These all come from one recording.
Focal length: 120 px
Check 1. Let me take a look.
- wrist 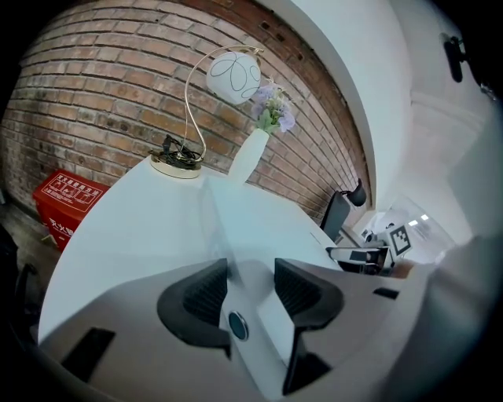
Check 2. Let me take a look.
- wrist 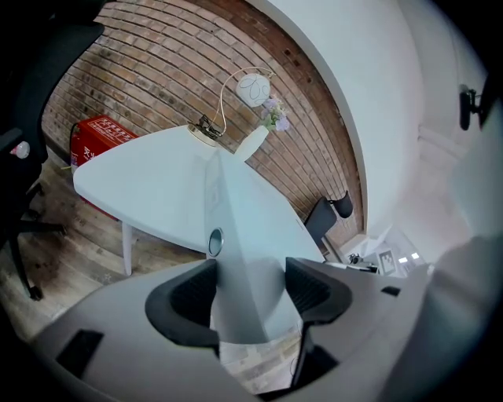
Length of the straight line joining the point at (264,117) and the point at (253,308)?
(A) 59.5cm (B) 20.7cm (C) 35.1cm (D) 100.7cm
(A) 59.5cm
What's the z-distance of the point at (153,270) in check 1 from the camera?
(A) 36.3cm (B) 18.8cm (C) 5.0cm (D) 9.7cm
(D) 9.7cm
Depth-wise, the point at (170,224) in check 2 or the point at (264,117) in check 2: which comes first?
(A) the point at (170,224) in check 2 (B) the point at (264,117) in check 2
(A) the point at (170,224) in check 2
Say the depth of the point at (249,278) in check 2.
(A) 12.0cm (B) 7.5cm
(B) 7.5cm
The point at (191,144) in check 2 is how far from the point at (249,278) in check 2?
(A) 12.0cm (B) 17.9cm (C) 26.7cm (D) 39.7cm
(D) 39.7cm
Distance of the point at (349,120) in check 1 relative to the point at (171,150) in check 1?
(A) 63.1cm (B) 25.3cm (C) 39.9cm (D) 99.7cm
(D) 99.7cm
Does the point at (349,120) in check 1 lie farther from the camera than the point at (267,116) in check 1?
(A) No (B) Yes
(B) Yes
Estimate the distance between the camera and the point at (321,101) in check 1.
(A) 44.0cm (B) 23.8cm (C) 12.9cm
(A) 44.0cm
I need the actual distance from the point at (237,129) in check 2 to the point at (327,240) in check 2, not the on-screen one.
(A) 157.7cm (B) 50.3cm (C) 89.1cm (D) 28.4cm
(A) 157.7cm
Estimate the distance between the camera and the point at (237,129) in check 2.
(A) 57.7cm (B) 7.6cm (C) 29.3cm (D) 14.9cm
(A) 57.7cm
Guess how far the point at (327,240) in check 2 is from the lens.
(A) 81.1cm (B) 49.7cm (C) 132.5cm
(C) 132.5cm
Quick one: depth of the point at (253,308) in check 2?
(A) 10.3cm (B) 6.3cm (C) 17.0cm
(B) 6.3cm
